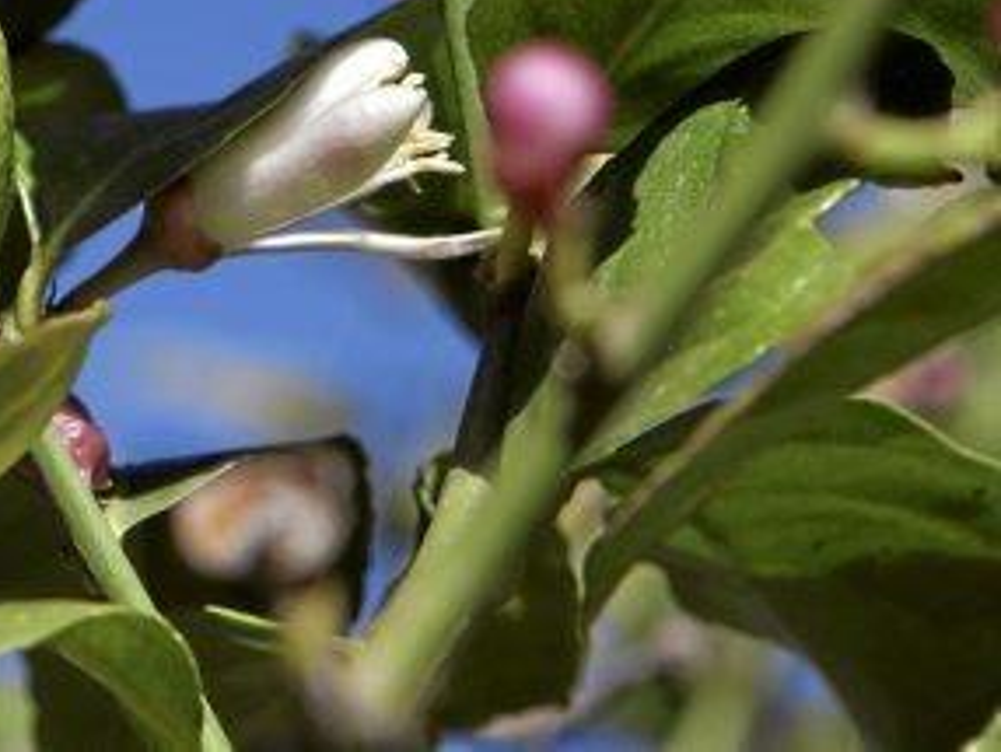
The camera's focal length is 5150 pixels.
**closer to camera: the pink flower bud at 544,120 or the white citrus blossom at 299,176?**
The pink flower bud, it seems.

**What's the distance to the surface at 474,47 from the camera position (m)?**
It's about 0.523 m away.

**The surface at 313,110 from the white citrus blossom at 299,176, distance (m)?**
Around 0.007 m.

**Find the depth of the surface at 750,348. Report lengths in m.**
I'd estimate 0.465 m.

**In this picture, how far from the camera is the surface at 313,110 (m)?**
Maybe 0.519 m.

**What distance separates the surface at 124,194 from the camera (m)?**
Depth: 0.524 m.

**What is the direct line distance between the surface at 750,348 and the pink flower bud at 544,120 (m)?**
About 0.071 m, straight-line.

